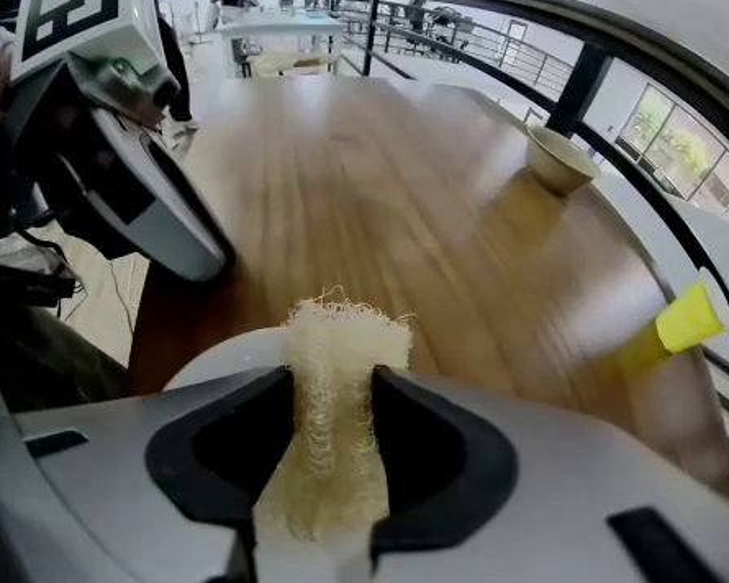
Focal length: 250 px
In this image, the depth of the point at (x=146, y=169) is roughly 7.9 centimetres.
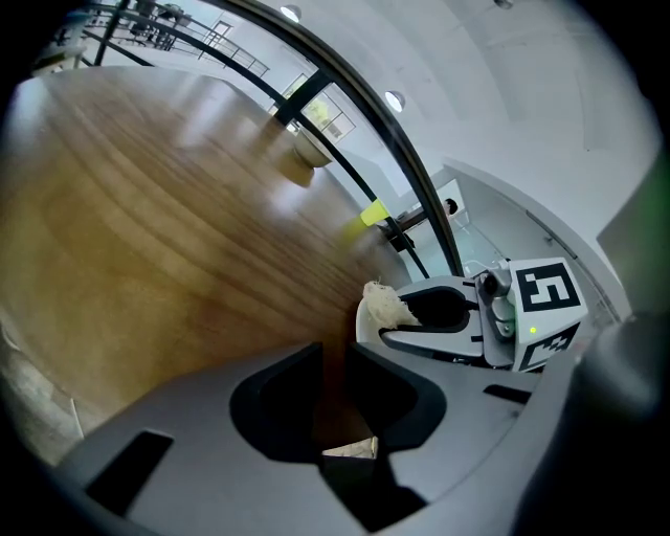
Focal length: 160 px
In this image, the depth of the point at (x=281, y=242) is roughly 14.9 centimetres.
